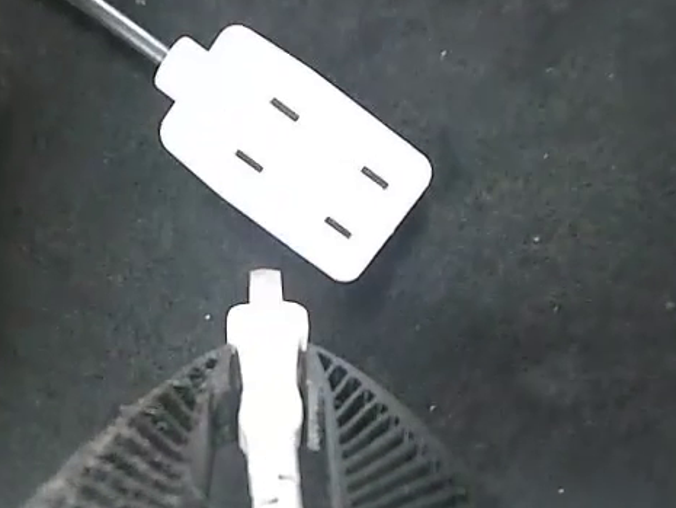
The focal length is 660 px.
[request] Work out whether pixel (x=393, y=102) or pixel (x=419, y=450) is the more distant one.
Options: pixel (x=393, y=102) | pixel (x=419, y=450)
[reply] pixel (x=393, y=102)
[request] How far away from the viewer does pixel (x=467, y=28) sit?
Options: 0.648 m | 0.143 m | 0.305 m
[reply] 0.143 m
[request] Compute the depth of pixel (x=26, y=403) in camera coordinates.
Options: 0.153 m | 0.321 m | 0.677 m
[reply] 0.153 m
